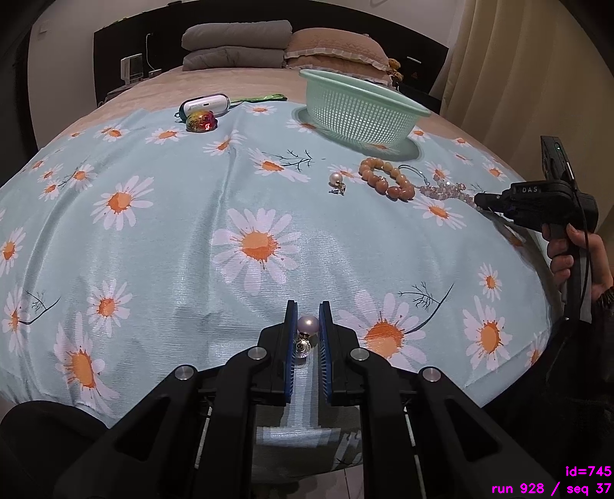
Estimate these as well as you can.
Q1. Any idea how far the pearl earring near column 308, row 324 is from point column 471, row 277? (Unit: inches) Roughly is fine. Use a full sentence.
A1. A straight line from the pearl earring near column 308, row 324 to point column 471, row 277 would be 6 inches long.

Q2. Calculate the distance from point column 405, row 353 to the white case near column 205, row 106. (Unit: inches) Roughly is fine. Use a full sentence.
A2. The straight-line distance between point column 405, row 353 and the white case near column 205, row 106 is 16 inches.

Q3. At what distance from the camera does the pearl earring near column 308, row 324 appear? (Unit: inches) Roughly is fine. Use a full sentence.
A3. The distance from the camera to the pearl earring near column 308, row 324 comes out to 4 inches.

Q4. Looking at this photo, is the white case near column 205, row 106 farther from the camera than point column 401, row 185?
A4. yes

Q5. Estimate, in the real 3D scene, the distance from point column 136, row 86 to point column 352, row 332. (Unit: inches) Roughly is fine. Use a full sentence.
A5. The Euclidean distance from point column 136, row 86 to point column 352, row 332 measures 47 inches.

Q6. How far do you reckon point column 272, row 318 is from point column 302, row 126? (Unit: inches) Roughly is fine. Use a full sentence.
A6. distance from point column 272, row 318 to point column 302, row 126 is roughly 11 inches

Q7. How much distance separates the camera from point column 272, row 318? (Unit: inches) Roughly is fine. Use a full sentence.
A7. The depth of point column 272, row 318 is 5 inches.

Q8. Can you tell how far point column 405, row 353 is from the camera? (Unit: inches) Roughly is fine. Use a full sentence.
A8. From where the picture was taken, point column 405, row 353 is about 5 inches away.

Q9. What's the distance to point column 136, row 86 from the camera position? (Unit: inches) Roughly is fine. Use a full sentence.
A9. From the lens, point column 136, row 86 is about 25 inches away.

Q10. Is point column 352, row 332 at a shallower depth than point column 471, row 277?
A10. yes

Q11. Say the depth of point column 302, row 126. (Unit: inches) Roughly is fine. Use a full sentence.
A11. Point column 302, row 126 lies at roughly 12 inches from the camera.

